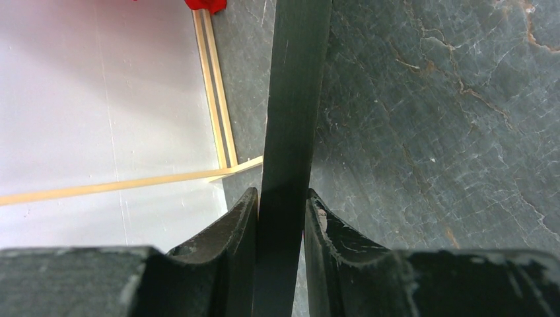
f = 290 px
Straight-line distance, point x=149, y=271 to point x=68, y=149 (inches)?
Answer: roughly 28.2 inches
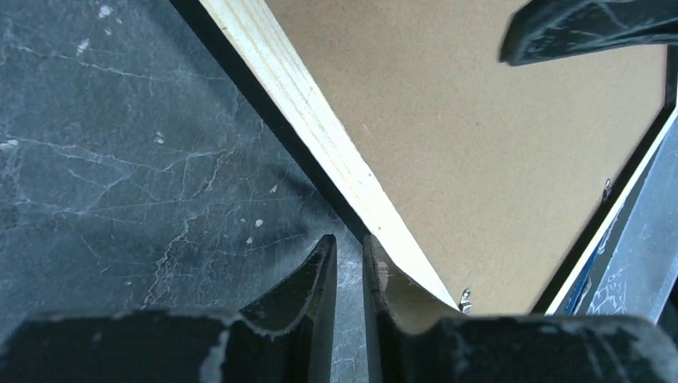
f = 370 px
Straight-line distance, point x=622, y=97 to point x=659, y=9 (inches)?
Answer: roughly 10.5 inches
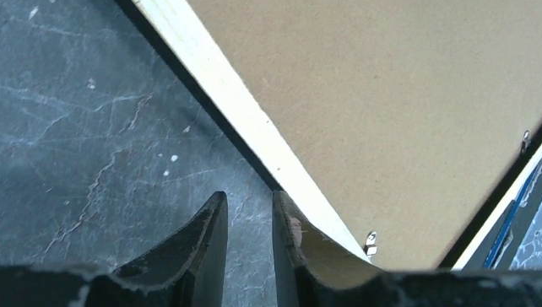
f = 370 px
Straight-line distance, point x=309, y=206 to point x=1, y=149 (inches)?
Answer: roughly 5.2 inches
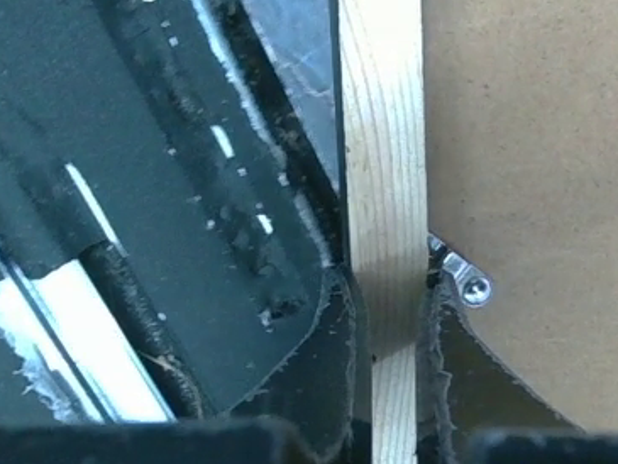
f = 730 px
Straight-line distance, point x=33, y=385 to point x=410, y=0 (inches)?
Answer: roughly 4.4 inches
